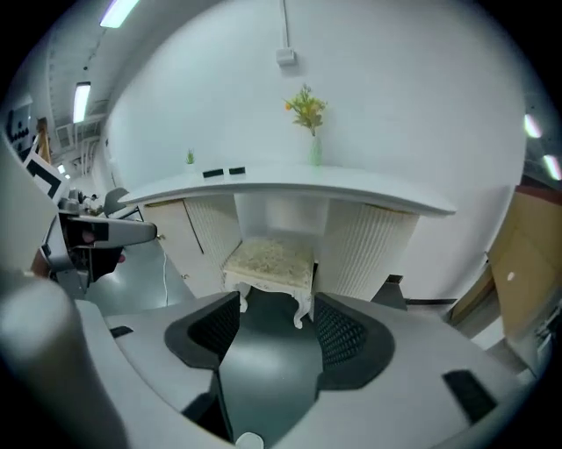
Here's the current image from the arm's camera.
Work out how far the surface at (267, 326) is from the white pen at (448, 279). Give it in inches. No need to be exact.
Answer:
Not in this picture.
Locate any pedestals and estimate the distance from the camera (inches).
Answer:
(270, 259), 20 inches
